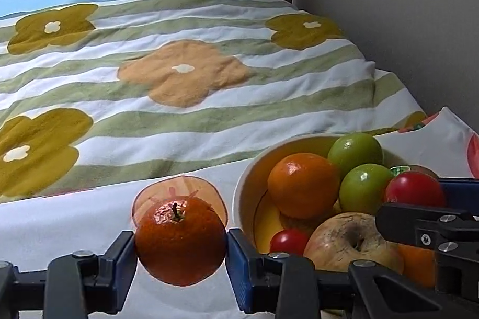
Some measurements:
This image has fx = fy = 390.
Query: Exceeds 1 cm in width: the tangerine at (181, 236)? Answer yes or no.
Result: Yes
Query: Find the depth of the tangerine at (181, 236). Answer in cm.
Result: 13.6 cm
